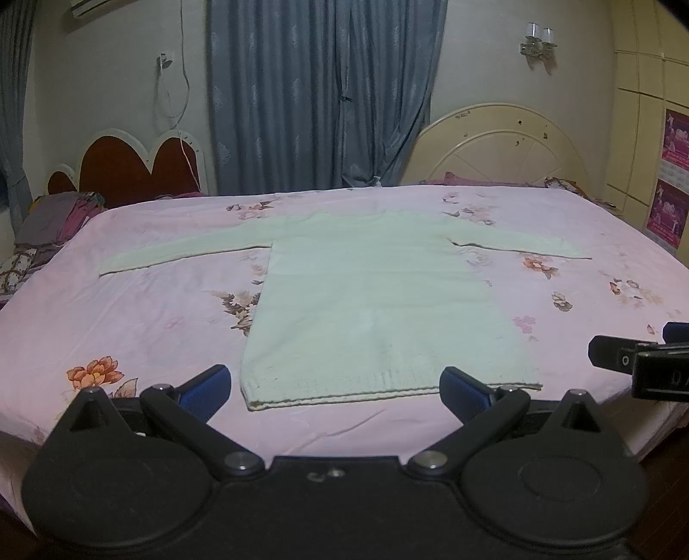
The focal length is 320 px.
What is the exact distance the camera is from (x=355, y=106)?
1691mm

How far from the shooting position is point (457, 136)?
5.986ft

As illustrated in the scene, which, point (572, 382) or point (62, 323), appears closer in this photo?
point (572, 382)

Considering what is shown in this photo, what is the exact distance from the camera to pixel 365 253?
586 millimetres

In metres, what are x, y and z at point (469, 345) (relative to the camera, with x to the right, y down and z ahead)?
(0.167, 0.067, 0.376)

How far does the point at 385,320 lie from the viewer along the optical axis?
42.3 cm

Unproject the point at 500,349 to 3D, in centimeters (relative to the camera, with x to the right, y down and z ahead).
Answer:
(20.8, 7.2, 36.6)

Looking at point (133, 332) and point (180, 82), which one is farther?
point (180, 82)

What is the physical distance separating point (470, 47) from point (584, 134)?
1.217 metres

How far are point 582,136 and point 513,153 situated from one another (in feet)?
2.586

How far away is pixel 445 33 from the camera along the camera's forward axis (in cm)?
145.1

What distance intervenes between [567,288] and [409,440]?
17.18 inches

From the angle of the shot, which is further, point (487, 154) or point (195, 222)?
point (487, 154)

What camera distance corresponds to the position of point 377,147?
183.1 centimetres

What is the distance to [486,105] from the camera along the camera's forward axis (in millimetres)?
1710

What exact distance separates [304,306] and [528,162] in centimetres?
229.0

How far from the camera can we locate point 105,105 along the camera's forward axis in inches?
57.52
